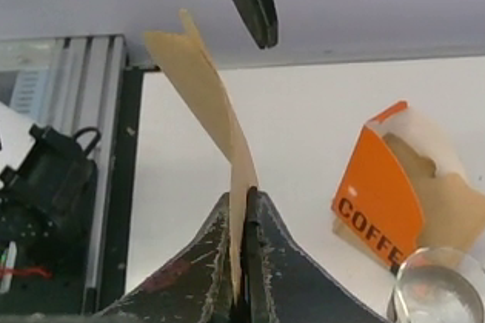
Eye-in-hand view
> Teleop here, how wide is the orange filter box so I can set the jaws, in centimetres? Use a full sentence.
Edge to edge, the orange filter box spans 13.4 cm.
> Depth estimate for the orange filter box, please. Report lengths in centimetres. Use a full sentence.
In camera coordinates, the orange filter box has a depth of 52.9 cm.
